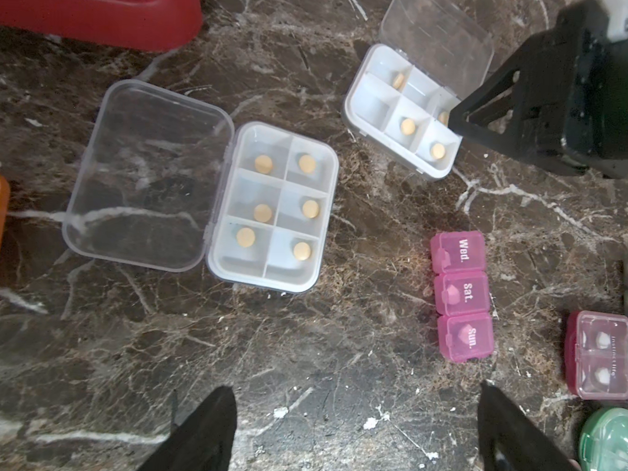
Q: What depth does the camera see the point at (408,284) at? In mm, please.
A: 232 millimeters
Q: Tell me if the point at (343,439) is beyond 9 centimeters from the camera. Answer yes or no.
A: yes
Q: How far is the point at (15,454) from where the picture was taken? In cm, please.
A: 18 centimeters
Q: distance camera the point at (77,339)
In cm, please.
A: 19 centimeters
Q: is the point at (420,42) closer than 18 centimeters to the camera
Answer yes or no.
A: no
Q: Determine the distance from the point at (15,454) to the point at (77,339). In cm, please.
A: 6 centimeters
